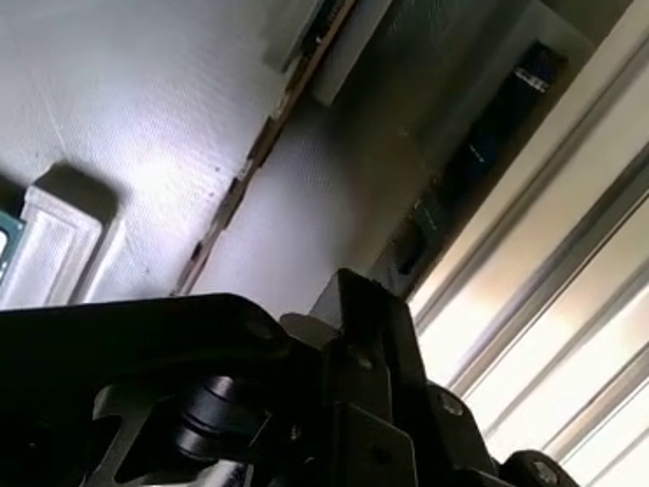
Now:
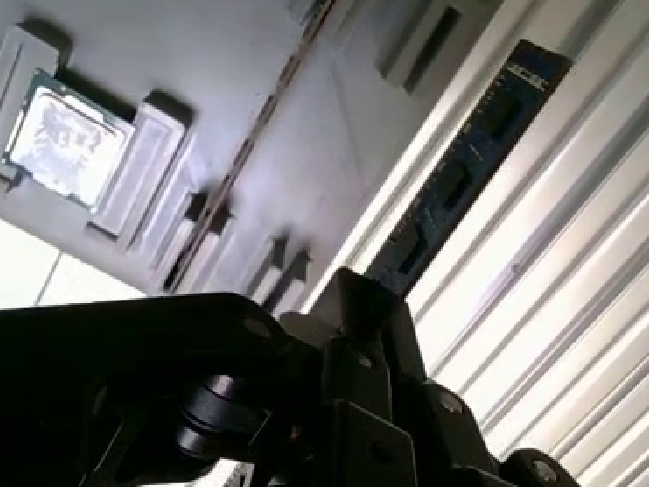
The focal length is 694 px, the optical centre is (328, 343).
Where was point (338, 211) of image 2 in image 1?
hidden
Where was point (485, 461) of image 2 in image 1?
on the gripper
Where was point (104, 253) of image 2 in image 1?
out of view
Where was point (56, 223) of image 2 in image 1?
out of view
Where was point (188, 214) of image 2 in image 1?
hidden
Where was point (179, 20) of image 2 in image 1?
[88, 57]
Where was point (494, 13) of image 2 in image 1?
[593, 51]
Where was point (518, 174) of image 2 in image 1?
[610, 287]
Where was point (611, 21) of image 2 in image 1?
out of view
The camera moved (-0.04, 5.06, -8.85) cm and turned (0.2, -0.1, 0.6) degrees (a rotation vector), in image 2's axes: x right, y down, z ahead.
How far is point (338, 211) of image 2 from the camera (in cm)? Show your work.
Same point in image 1: hidden, so can't triangulate
Depth ≈ 26.9 cm
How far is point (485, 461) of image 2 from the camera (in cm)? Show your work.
Same point in image 1: it moves with the camera, so can't triangulate
Depth ≈ 11.1 cm
